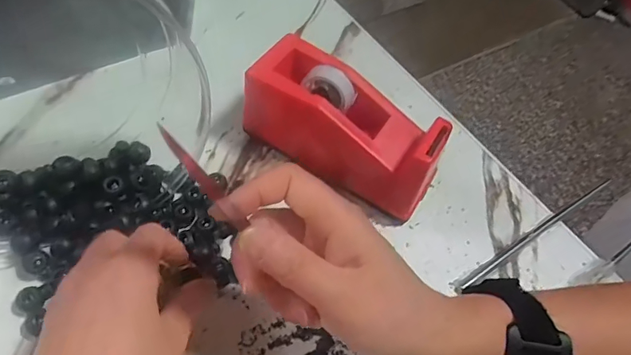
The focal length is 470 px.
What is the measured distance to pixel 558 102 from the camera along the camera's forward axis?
1381 millimetres

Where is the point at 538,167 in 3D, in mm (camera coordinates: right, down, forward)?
(619, -28, 1319)

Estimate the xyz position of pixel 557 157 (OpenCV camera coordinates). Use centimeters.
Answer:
(68.5, -5.5, 134.6)

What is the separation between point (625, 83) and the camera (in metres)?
1.482

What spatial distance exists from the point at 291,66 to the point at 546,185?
1.146 meters

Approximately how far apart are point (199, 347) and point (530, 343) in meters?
0.187

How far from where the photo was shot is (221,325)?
0.981ft

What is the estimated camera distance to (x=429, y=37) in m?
1.512

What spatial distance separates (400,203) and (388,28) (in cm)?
137.3

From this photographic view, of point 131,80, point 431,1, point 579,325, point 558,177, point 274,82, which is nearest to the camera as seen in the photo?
point 579,325

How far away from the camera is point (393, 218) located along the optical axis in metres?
0.356

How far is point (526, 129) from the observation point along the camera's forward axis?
1.353 metres

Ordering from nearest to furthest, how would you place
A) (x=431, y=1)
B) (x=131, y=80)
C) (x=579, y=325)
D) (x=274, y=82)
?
(x=579, y=325)
(x=274, y=82)
(x=131, y=80)
(x=431, y=1)

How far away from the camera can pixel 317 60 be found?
34.8 cm

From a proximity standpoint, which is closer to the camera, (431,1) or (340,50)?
(340,50)

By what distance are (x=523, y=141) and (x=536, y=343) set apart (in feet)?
4.013

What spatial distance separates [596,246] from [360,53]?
515mm

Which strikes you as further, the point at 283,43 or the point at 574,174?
the point at 574,174

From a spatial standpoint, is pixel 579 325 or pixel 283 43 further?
pixel 283 43

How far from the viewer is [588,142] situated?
135.5 cm

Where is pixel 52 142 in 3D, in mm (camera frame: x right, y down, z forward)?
(-198, -26, 359)

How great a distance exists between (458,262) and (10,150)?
0.338 m

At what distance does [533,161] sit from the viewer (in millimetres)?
1325
